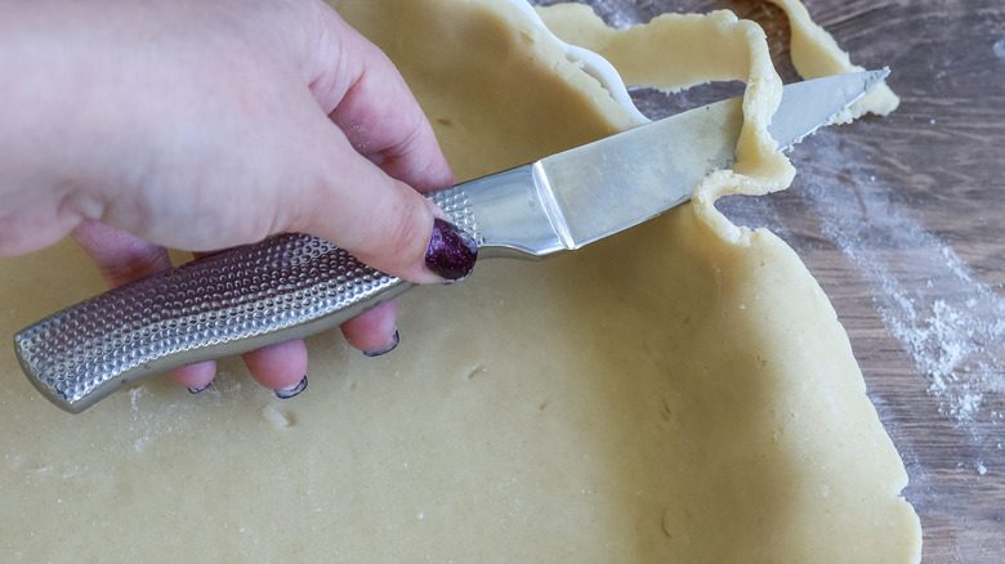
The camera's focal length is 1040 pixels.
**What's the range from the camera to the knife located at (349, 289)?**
Approximately 24.1cm

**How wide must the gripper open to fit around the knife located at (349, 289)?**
Approximately 2.2cm

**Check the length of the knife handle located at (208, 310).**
Approximately 10.8cm

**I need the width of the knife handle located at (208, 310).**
Approximately 2.2cm

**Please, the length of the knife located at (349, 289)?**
Approximately 21.1cm

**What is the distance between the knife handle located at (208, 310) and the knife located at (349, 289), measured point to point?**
Approximately 3.2cm

